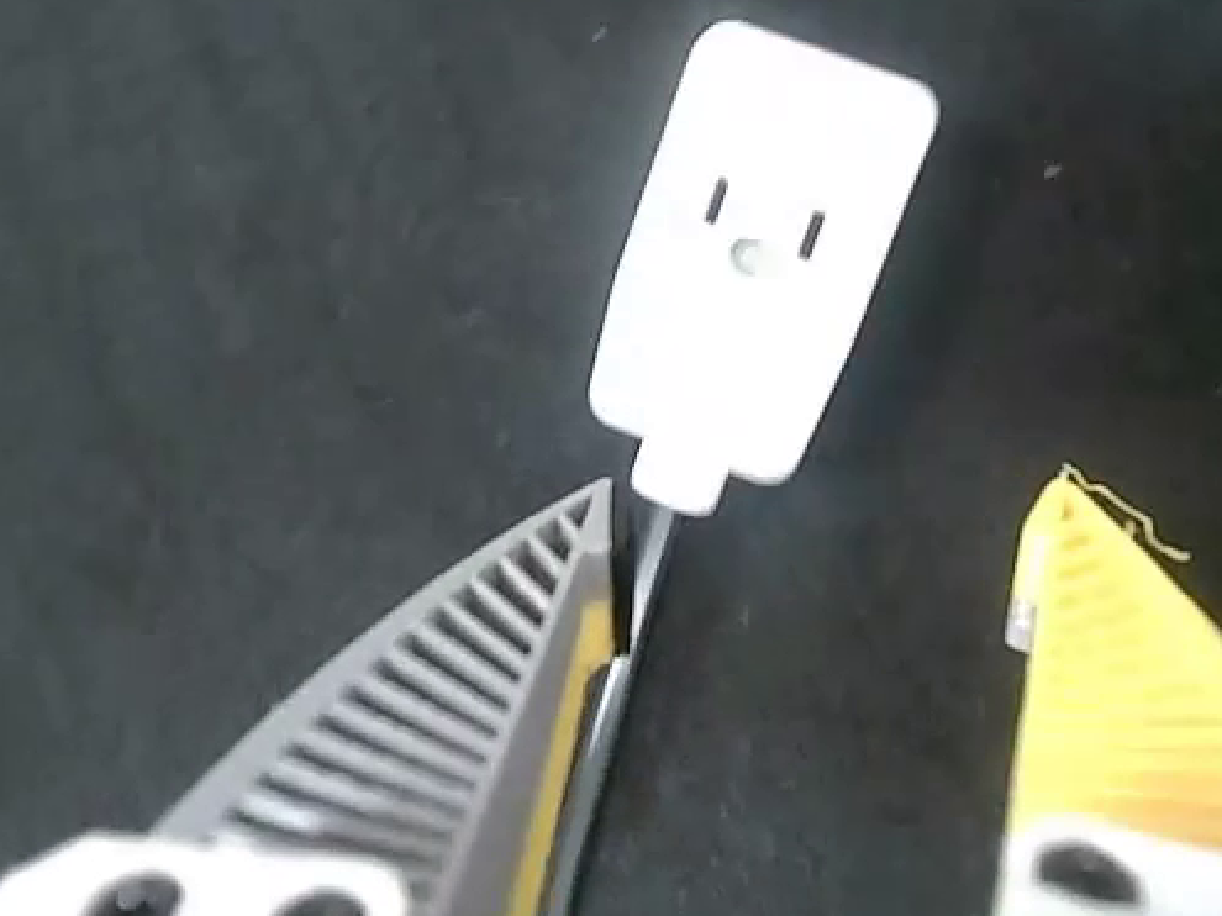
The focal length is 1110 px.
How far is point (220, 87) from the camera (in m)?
0.164
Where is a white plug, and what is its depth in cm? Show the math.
Pixel: (793, 146)
Endpoints: (670, 506), (825, 53)
Apparent span = sqrt((825 - 670)^2 + (506 - 53)^2) = 479 px
Actual span ≈ 5.8 cm
Distance from the camera = focal length * actual span / apparent span = 1110 * 5.8 / 479 = 13.4 cm
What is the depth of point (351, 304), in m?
0.163
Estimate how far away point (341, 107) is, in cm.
16.1
